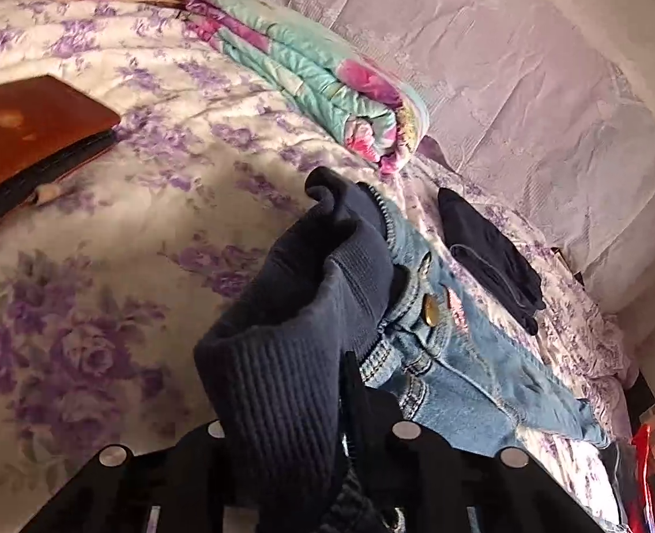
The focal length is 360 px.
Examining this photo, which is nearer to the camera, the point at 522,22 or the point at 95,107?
the point at 95,107

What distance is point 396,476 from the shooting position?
2.69 inches

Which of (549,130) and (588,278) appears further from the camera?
(588,278)

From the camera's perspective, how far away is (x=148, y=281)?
0.416 feet

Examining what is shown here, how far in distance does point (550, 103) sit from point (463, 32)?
0.913ft

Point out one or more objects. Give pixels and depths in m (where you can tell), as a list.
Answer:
- dark blue ribbed waistband (291, 335): 0.081 m
- brass button (429, 312): 0.177 m
- bed (43, 299): 0.087 m
- folded floral blanket (308, 74): 0.450 m
- dark garment (493, 253)

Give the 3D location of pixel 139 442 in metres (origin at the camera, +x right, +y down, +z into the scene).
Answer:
(-0.054, 0.051, 0.083)

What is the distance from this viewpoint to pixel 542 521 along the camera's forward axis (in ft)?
0.15

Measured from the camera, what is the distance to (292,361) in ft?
0.26

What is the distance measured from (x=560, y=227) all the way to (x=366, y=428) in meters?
0.94

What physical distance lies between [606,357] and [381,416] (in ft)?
3.51

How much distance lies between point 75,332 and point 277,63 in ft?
1.57

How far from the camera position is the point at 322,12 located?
0.72 meters

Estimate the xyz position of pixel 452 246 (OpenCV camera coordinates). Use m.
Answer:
(0.185, -0.030, 0.504)

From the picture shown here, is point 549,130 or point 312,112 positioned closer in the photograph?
point 312,112

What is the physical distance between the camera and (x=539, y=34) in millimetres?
628

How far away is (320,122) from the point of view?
46.2cm

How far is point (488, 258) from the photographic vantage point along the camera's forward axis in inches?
20.68
